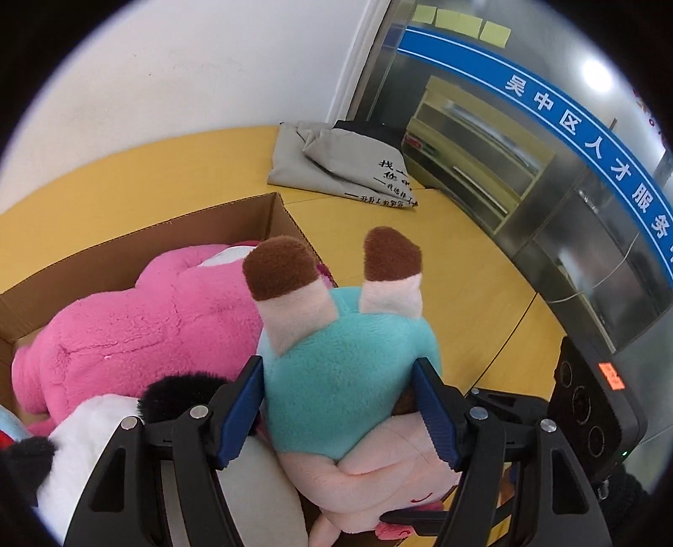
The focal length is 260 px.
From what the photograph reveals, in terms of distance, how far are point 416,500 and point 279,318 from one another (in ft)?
0.407

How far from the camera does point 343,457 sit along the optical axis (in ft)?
0.342

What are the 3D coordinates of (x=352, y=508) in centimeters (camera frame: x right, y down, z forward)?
(0.8, 10.3, 9.0)

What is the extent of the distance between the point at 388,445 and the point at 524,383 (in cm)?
37.1

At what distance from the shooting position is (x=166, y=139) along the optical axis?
457 mm

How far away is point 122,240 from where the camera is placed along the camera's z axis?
0.187 m

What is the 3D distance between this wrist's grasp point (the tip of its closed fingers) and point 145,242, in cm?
22.6

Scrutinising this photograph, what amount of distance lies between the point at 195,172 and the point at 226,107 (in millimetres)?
270

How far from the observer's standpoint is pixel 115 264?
19.7 centimetres

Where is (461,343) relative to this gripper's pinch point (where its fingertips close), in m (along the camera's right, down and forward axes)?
(0.179, 0.041, 0.201)

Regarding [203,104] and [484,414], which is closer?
[484,414]

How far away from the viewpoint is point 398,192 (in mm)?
468

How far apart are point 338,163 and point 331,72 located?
1.330ft

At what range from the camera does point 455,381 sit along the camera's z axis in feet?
0.960

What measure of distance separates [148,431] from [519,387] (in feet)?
1.475

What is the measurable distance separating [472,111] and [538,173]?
0.228m

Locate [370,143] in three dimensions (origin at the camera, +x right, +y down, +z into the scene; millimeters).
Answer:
(80, -344, 532)

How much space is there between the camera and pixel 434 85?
0.509 metres

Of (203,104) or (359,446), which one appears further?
(203,104)

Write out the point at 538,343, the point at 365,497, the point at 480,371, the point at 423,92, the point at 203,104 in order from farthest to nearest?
the point at 423,92 > the point at 203,104 > the point at 538,343 > the point at 480,371 > the point at 365,497

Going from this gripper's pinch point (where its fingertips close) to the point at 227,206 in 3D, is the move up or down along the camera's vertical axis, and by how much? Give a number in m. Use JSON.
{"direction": "up", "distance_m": 0.126}

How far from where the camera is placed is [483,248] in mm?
519

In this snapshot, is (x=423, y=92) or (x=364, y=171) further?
(x=423, y=92)

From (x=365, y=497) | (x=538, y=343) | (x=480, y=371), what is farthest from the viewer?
(x=538, y=343)

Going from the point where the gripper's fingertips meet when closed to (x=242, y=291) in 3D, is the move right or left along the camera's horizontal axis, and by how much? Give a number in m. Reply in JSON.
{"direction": "left", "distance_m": 0.063}

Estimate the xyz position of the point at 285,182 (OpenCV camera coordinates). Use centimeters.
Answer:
(-8.9, -19.1, 42.4)

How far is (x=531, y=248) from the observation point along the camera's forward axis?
49.8 cm
